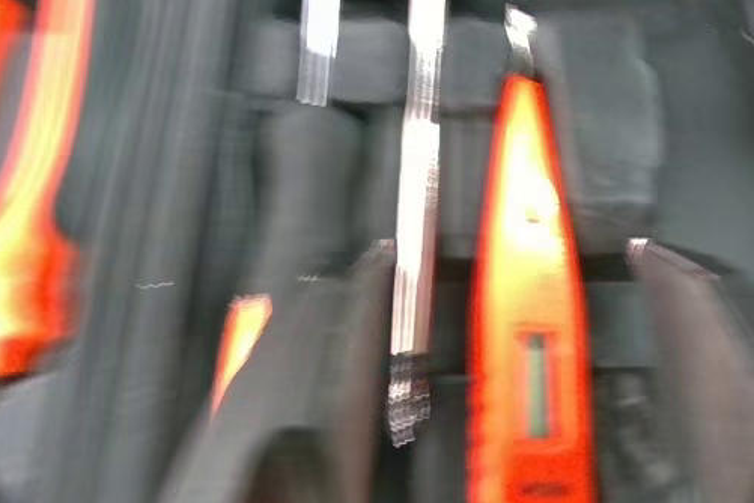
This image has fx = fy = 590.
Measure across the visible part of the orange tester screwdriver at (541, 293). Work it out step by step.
True size ~ 2.0 cm
Endpoints: (474, 293), (583, 293)
Size in the image = 583 - 474 = 109 px
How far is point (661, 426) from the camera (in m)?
0.10
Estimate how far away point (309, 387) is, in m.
0.07
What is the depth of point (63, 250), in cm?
10.7
